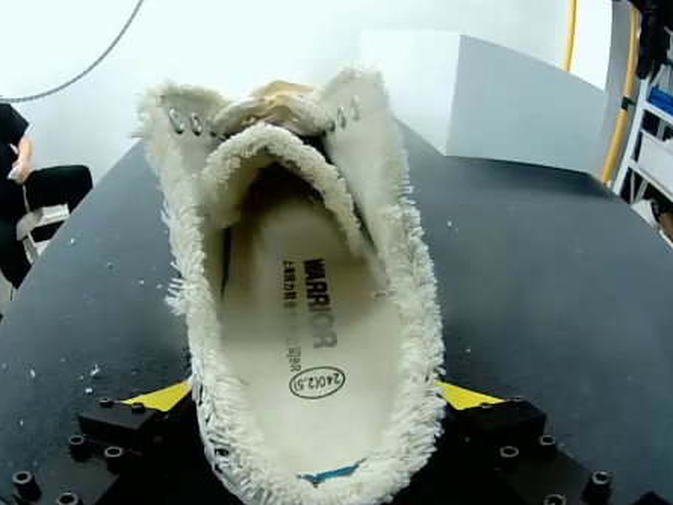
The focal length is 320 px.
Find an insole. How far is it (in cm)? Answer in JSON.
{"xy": [310, 328], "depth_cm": 11.1}
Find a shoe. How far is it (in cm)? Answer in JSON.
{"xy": [304, 292], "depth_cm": 12.3}
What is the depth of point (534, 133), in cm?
30.2
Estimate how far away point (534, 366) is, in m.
0.121
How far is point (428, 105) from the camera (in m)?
0.328
